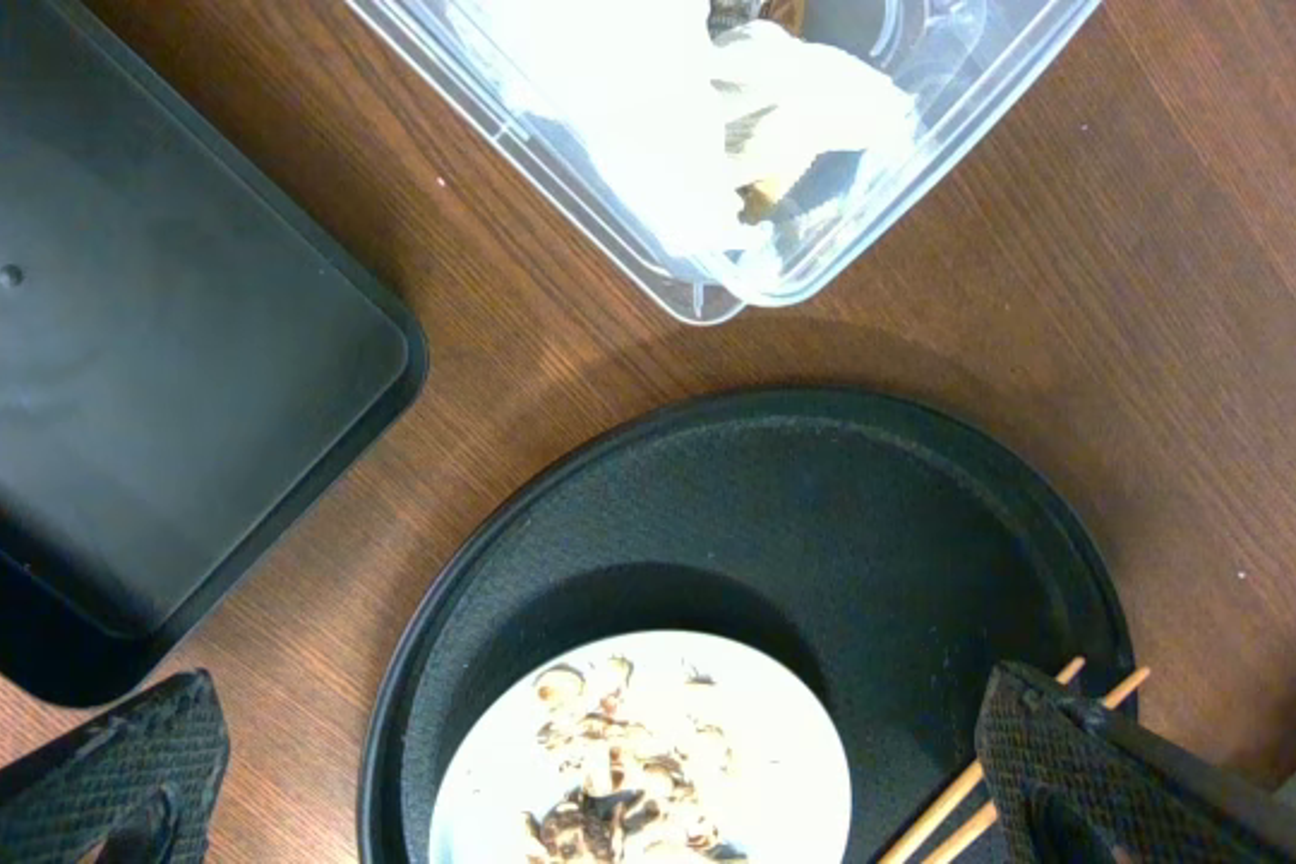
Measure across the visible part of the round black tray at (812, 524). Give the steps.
Physical size ≈ 33.4 cm
Edge pixels: (410, 627), (1125, 623)
Size in the image = √((1125 − 410)² + (627 − 623)²) = 715 px
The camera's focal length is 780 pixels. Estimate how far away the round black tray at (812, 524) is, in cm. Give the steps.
Distance = focal length × physical size / size in the image = 780 × 33.4 / 715 = 36.4 cm
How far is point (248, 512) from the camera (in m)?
0.31
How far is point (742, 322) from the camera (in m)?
0.33
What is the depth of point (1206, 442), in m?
0.39
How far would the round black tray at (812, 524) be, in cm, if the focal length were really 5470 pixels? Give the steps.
Distance = focal length × physical size / size in the image = 5470 × 33.4 / 715 = 255.5 cm
